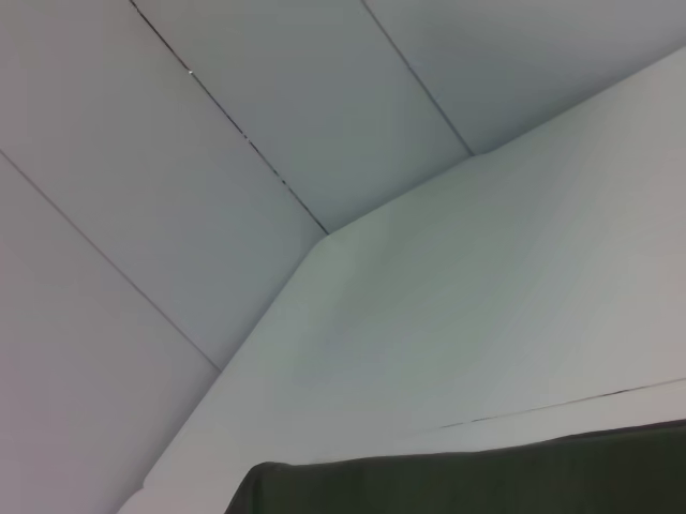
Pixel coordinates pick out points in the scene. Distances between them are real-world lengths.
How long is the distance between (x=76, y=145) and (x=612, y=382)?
857 millimetres

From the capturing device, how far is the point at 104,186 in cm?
101.6

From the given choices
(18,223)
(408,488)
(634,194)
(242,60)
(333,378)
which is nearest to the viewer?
(408,488)

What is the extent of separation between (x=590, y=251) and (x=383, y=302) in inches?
11.79

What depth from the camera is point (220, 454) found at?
0.797 meters

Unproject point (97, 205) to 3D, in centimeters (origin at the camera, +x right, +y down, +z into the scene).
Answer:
(-38.4, -8.4, 99.9)

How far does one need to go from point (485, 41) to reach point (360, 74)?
0.694ft

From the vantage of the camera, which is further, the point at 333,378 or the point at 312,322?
the point at 312,322

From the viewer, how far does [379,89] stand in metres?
1.046

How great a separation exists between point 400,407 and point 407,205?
54.8 centimetres

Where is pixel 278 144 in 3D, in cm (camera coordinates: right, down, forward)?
(-13.2, -21.7, 121.4)

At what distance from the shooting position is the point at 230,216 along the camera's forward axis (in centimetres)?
117.4

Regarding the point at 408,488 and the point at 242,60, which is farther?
the point at 242,60

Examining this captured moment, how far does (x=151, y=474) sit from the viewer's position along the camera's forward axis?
0.903m

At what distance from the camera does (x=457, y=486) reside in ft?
1.487

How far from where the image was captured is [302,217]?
50.85 inches

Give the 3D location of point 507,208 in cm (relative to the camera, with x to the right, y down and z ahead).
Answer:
(19.2, -6.3, 78.6)

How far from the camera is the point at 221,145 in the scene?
120.0cm

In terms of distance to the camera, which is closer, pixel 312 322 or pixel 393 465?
pixel 393 465

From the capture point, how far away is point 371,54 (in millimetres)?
1013

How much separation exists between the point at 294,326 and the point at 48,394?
1.140 feet

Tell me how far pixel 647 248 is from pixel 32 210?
31.40 inches

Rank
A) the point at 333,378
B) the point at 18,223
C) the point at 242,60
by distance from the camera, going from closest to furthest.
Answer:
the point at 333,378, the point at 18,223, the point at 242,60
